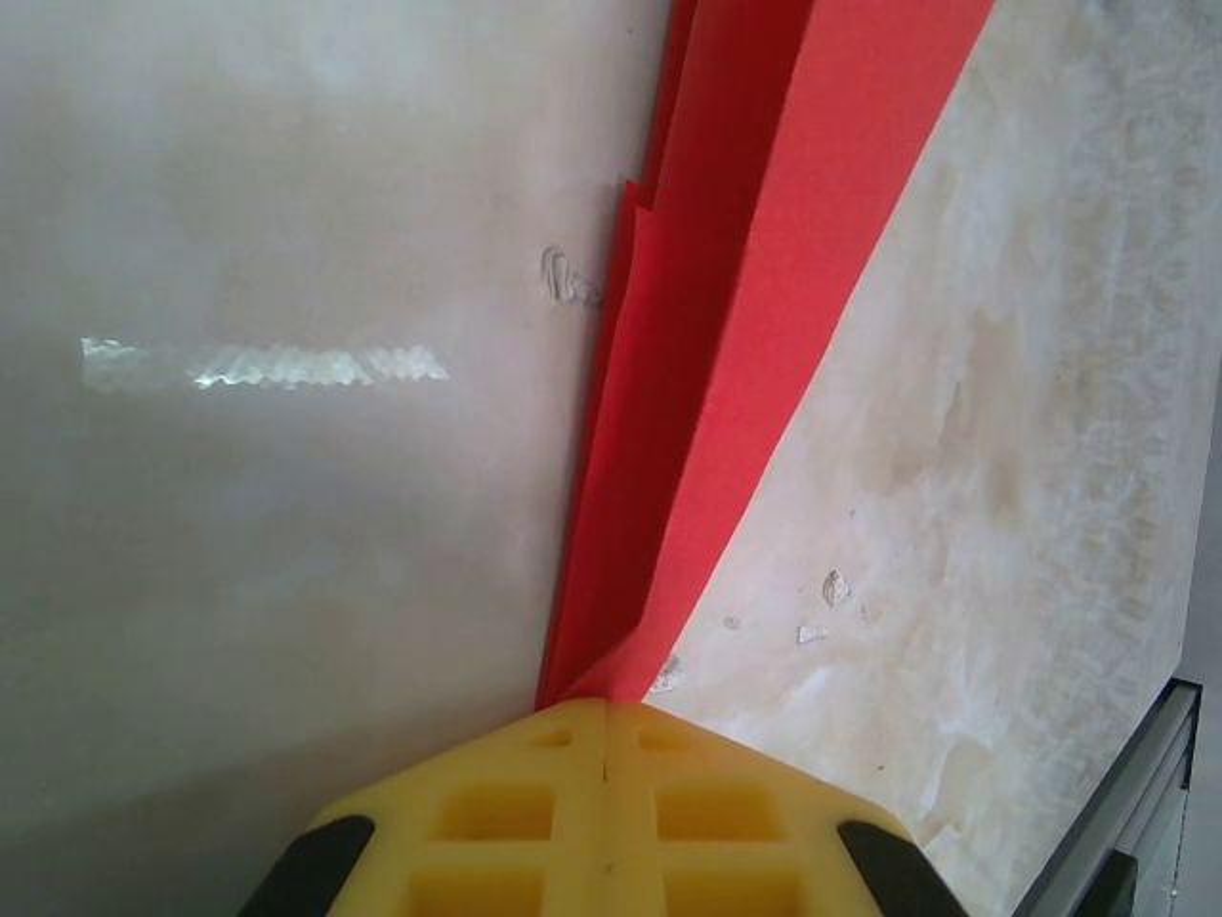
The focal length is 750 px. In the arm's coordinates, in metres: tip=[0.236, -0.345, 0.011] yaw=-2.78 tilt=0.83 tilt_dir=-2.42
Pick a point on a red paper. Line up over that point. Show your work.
Red paper: at (718, 316)
Spot straight below the gripper: (583, 727)
Error right in the picture ≈ 0.009 m
Error up in the picture ≈ 0.052 m
Picture right, in the arm's axes = (cos(yaw), sin(yaw)) = (cos(-2.78), sin(-2.78)) = (-0.935, -0.354)
Picture up, in the arm's axes = (-sin(yaw), cos(yaw)) = (0.354, -0.935)
Move = error right * picture right + error up * picture up = 0.009 * (-0.935, -0.354) + 0.052 * (0.354, -0.935) = (0.010, -0.052) m
New position = tip + move = (0.236, -0.345) + (0.010, -0.052) = (0.246, -0.397) m
Distance to move = sqrt(0.010^2 + (-0.052)^2) = 0.053 m
Already lined up (within 0.02 m)? 0.053 >= 0.02, so no
